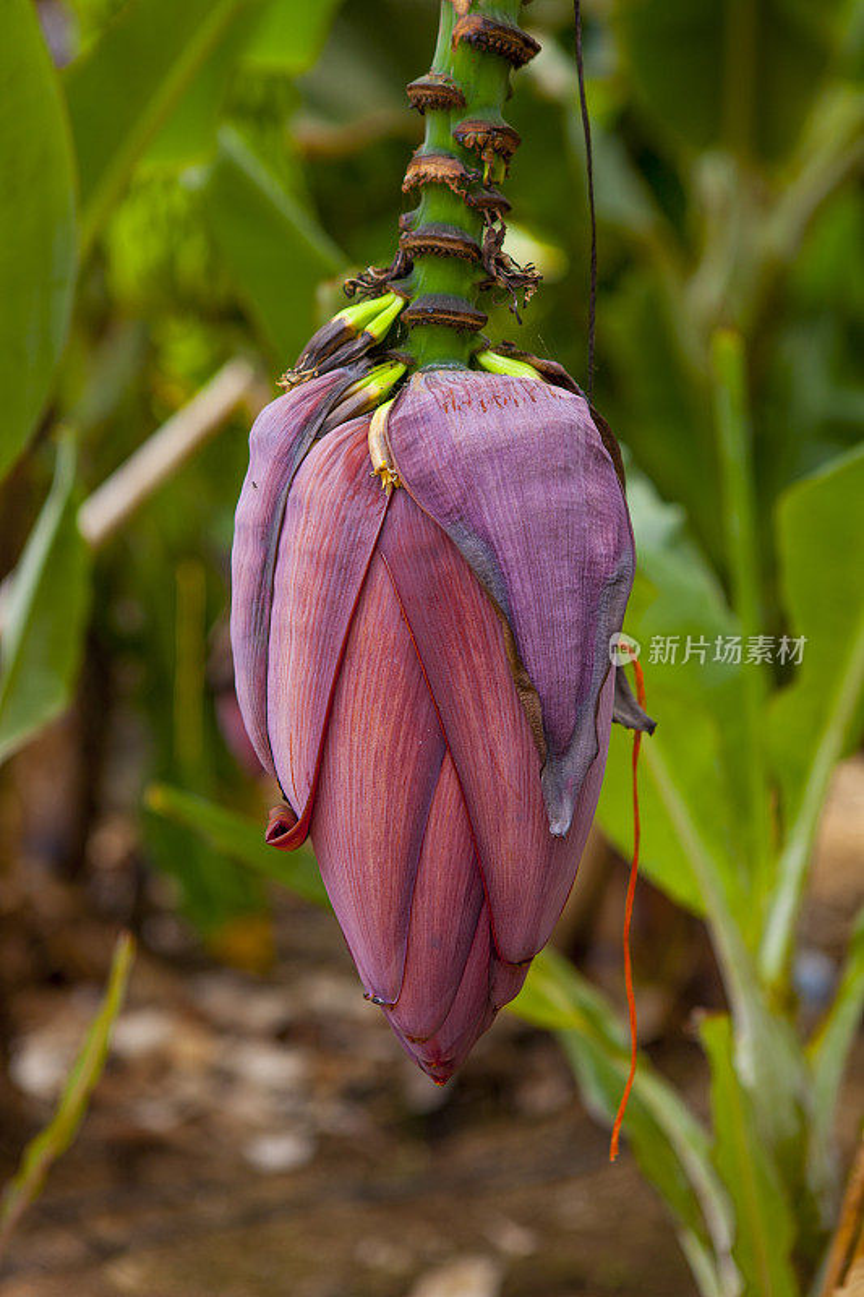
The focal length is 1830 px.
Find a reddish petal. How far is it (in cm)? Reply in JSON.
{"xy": [490, 731], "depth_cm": 59.4}
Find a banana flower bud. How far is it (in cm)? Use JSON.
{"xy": [436, 668], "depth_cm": 59.7}
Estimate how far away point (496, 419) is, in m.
0.589
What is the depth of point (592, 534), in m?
0.592
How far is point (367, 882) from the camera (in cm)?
61.3
